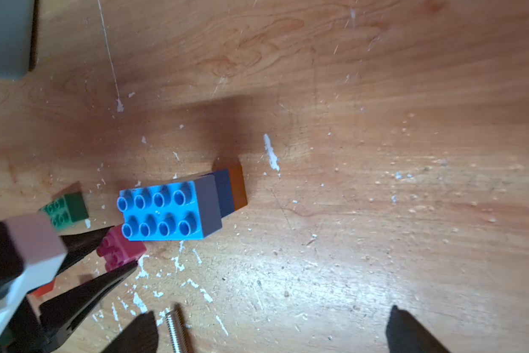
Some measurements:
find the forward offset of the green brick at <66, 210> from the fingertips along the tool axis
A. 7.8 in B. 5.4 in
A. 7.8 in

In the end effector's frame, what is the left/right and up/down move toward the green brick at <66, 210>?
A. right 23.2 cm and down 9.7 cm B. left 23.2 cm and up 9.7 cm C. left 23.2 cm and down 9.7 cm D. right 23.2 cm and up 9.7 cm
C. left 23.2 cm and down 9.7 cm

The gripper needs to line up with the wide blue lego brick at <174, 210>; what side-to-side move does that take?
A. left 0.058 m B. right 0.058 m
A. left 0.058 m

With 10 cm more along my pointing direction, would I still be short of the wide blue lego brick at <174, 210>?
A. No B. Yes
A. No

